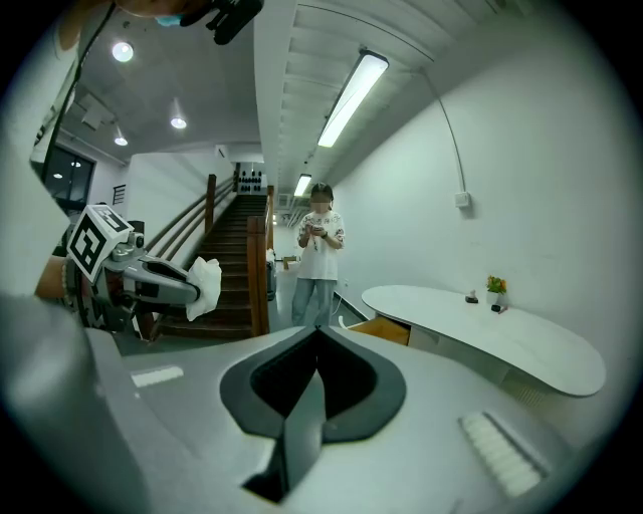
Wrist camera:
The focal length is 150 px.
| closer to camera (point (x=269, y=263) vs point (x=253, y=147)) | point (x=269, y=263) |
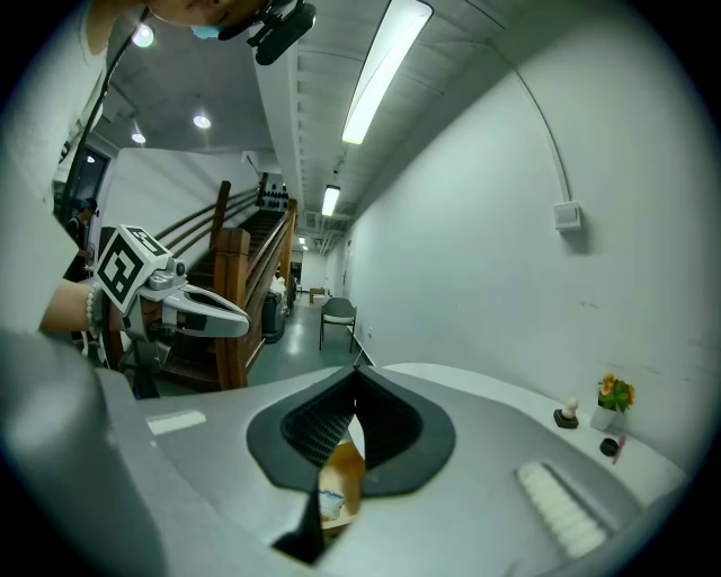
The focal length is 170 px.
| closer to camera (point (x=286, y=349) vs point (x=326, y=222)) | point (x=286, y=349) |
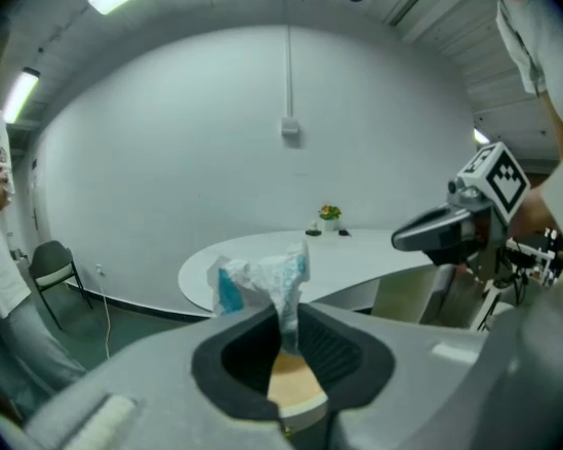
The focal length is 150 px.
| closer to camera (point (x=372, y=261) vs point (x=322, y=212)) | point (x=372, y=261) |
